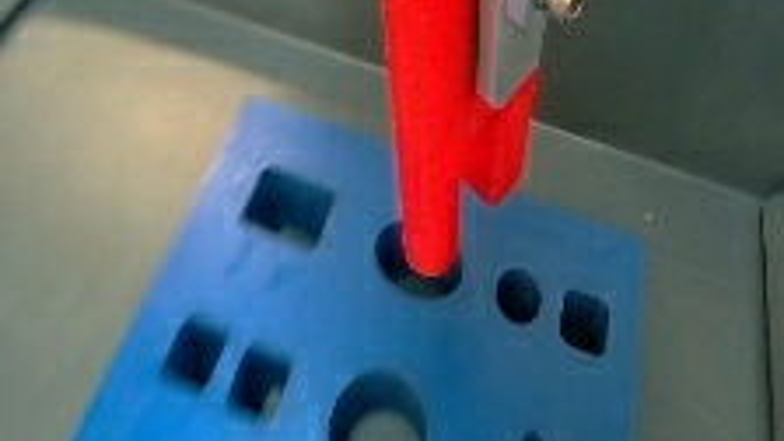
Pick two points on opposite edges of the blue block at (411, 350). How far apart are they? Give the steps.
Physical size: about 23.7 cm
Edge pixels: (120, 350), (635, 350)
Size in pixels = 635 - 120 = 515 px
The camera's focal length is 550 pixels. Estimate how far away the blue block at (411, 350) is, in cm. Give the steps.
Depth = focal length * physical size / size in pixels = 550 * 23.7 / 515 = 25.3 cm
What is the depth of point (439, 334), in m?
0.257
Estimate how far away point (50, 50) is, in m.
0.384
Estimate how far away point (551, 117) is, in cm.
37.6
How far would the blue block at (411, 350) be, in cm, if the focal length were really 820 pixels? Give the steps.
Depth = focal length * physical size / size in pixels = 820 * 23.7 / 515 = 37.7 cm
